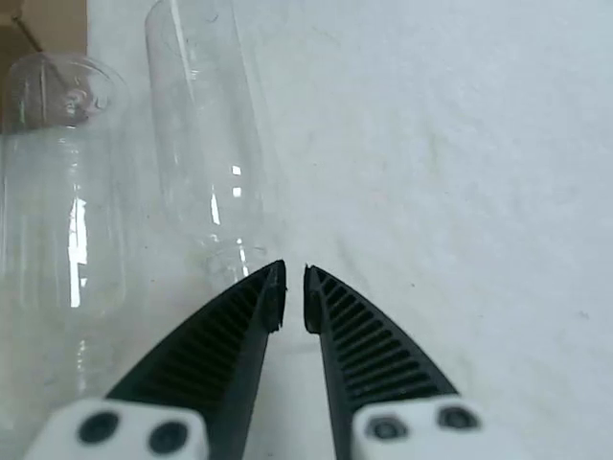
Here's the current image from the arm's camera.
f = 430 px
[request] Tell me by how much the spot at (483, 46) is farther from the camera than the spot at (365, 388). Answer in a sentence.
[reply] Depth difference is 6.0 inches.
[request] Tell me by how much the spot at (67, 399) is farther from the camera than the spot at (388, 437). Answer in a sentence.
[reply] Depth difference is 3.1 inches.
[request] Tell me by how much the spot at (410, 176) is farther from the camera than the spot at (127, 411). Answer in a sentence.
[reply] Depth difference is 4.9 inches.
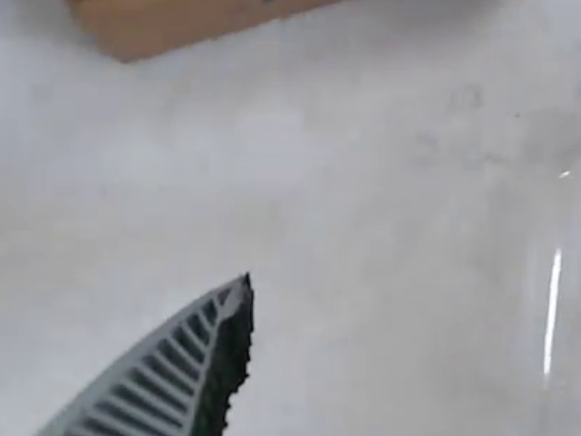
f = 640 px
[request] Tell me by how much the spot at (514, 233) is farther from the camera than the spot at (185, 347). Answer in a sentence.
[reply] Depth difference is 4.2 inches.
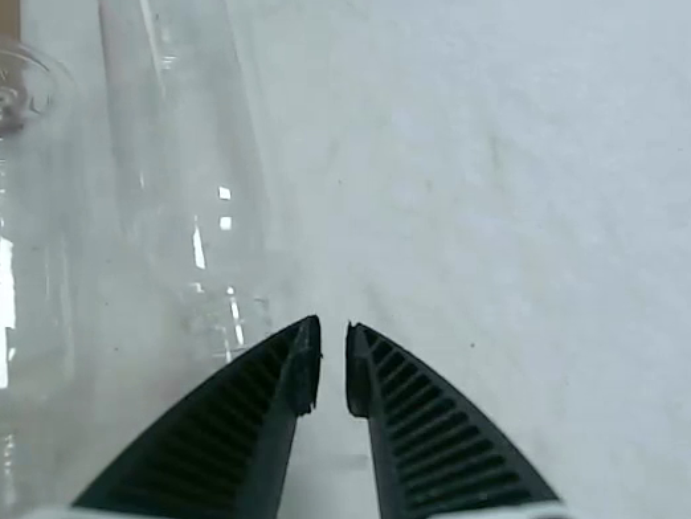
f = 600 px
[request] Tell me by how much the spot at (274, 105) is farther from the camera than the spot at (617, 327). Answer in a sentence.
[reply] Depth difference is 1.6 inches.
